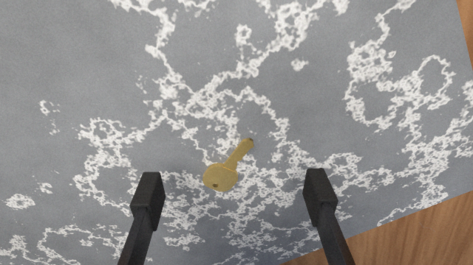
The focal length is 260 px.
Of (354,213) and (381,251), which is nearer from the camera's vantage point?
(354,213)

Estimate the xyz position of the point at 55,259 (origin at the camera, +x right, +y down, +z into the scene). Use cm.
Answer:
(-15.9, 11.2, 22.7)

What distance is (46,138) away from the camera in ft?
0.50

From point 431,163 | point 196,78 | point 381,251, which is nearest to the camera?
point 196,78

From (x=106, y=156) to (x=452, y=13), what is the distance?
0.20 metres

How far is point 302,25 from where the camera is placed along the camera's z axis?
0.12 meters

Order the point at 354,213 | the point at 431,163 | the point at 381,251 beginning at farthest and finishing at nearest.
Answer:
1. the point at 381,251
2. the point at 354,213
3. the point at 431,163

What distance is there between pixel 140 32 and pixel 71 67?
0.134 ft

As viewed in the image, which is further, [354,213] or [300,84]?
[354,213]

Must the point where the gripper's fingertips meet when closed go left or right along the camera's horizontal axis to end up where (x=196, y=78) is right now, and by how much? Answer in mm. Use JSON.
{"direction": "left", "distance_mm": 19}

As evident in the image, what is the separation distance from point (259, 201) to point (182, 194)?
5.5 centimetres

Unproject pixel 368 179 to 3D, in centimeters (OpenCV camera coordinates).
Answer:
(9.0, 3.2, 17.6)

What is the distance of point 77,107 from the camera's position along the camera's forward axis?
5.52 inches

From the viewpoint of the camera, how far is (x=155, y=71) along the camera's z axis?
129 mm

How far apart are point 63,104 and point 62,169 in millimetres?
51

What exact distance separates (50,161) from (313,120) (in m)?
0.16

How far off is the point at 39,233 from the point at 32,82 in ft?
0.46

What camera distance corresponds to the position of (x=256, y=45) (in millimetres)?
123

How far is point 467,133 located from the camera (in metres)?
0.15

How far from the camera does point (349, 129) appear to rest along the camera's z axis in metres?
0.15

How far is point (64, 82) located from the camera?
0.13 meters

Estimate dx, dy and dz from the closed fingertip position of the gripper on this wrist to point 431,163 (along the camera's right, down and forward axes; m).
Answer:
(0.128, -0.006, 0.033)

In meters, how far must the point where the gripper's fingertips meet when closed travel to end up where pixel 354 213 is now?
0.12

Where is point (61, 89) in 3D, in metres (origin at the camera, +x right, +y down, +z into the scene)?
(-0.090, -0.022, 0.134)

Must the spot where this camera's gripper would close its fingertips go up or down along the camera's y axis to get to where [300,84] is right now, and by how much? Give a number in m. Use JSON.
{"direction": "up", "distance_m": 0.052}

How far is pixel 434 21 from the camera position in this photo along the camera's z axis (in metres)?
0.12
